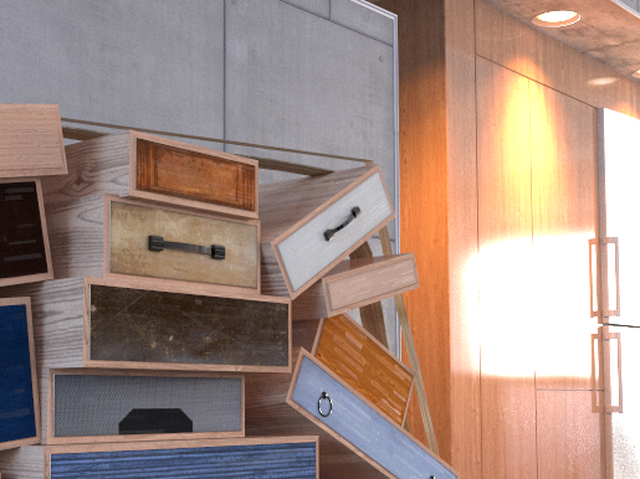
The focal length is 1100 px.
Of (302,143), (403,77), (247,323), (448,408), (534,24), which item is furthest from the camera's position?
(534,24)

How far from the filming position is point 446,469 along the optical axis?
2.66 metres

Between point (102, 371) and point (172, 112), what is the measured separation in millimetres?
1312

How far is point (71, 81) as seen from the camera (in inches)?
111

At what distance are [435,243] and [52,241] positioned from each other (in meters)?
3.31

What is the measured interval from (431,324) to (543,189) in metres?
1.20

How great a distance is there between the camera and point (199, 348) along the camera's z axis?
1975 millimetres

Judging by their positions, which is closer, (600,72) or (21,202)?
(21,202)

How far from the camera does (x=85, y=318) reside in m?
1.78

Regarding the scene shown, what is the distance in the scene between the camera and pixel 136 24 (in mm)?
3008

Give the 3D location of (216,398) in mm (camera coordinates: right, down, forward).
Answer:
(-201, 310, 2118)

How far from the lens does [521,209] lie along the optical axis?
5.63 metres

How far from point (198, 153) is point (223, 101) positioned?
1.25 metres

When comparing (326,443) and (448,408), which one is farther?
(448,408)

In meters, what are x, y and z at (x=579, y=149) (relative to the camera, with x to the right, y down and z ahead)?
(1.43, -0.49, 6.21)

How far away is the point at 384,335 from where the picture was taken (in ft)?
8.88

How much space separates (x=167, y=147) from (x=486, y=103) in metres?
3.68

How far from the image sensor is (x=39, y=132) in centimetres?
183

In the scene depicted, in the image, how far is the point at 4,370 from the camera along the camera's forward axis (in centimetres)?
176

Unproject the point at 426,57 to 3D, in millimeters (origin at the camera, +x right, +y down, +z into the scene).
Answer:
(495, -847, 5253)

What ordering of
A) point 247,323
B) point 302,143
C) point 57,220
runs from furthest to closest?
point 302,143 > point 247,323 > point 57,220

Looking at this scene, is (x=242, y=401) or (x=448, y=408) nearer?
(x=242, y=401)

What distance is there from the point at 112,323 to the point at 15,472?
0.29 m
